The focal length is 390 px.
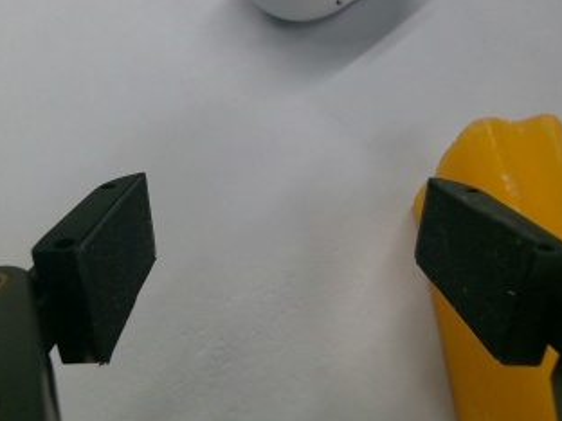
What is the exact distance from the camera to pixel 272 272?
17.8cm

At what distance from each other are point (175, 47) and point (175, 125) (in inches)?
2.30

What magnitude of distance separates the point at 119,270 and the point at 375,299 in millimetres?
121

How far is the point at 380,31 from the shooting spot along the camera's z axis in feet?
0.78

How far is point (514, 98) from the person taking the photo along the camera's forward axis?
22.1cm

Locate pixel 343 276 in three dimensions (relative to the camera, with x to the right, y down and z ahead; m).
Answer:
(0.028, 0.030, 0.178)

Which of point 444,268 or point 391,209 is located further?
point 391,209

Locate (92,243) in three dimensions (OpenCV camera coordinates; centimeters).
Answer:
(-3.7, 0.6, 7.3)

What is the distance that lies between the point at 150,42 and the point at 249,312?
0.18 meters

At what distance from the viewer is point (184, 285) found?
0.17 m

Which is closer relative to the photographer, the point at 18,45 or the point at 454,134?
the point at 454,134

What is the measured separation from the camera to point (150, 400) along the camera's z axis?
0.505 ft

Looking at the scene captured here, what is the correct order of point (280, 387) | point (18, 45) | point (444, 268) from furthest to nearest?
point (18, 45) > point (280, 387) > point (444, 268)

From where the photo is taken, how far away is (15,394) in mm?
47

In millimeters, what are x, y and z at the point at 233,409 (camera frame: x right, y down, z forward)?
(-19, 79, 154)

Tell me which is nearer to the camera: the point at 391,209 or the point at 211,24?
the point at 391,209

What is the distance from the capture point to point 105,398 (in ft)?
0.50

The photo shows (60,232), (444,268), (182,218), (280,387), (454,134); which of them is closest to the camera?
(60,232)

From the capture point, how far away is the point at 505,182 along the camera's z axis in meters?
0.12

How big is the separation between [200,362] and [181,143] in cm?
11.1

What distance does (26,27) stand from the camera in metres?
0.24

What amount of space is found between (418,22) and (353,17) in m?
0.04
